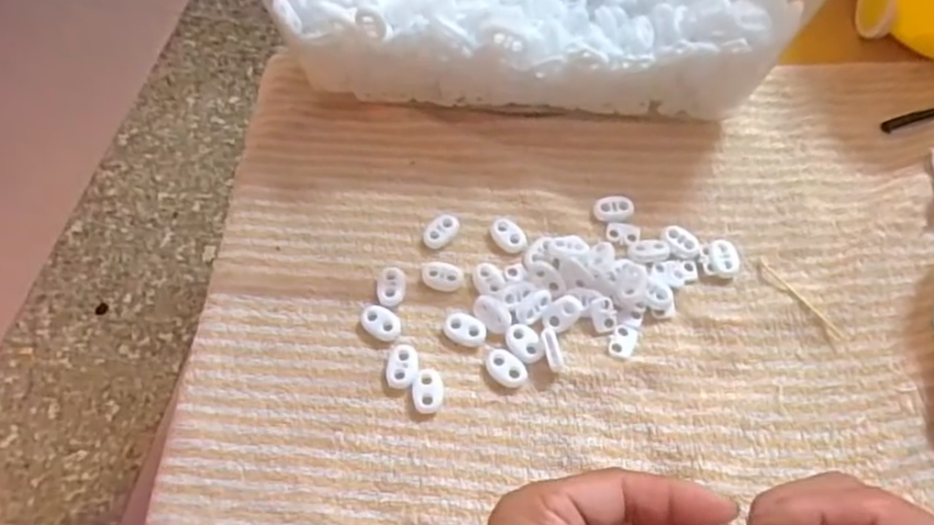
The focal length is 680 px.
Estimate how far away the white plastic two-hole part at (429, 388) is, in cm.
33.9
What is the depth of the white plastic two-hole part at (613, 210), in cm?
38.6
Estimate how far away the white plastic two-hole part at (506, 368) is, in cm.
34.5
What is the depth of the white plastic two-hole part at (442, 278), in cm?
37.0
